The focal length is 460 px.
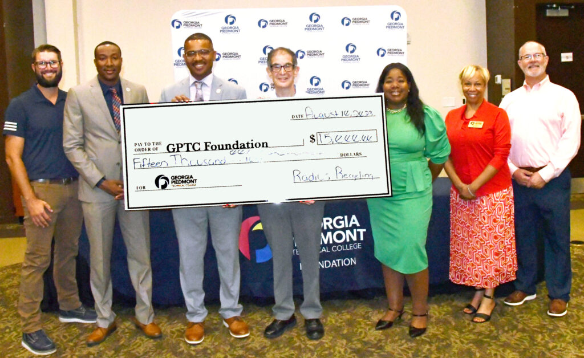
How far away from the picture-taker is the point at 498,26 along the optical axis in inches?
236

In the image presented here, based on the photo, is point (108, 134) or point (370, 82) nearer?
point (108, 134)

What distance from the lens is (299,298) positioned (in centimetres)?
319

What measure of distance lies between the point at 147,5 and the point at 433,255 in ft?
15.8

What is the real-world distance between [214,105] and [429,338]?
68.0 inches

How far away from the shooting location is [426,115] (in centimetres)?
250

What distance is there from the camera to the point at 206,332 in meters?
2.72

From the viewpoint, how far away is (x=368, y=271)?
121 inches

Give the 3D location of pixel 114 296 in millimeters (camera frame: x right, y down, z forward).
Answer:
(-1166, 773, 3049)

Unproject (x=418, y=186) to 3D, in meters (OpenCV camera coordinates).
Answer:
(0.67, 0.04, 2.45)

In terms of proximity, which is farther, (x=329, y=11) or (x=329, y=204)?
(x=329, y=11)

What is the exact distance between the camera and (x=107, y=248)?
2.58 m

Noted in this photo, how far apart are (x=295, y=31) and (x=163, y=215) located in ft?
10.1

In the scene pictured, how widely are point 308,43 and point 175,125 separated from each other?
3171 mm

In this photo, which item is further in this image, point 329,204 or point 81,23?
point 81,23

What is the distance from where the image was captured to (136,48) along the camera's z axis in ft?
19.5

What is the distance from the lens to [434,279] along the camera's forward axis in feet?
10.1

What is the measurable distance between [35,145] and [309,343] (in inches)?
73.0

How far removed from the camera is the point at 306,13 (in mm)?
5184

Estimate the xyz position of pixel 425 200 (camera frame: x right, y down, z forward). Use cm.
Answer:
(72, 12, 251)

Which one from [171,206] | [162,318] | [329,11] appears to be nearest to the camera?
[171,206]

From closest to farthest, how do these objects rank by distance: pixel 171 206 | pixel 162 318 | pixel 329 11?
pixel 171 206 < pixel 162 318 < pixel 329 11

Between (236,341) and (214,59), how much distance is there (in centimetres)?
159
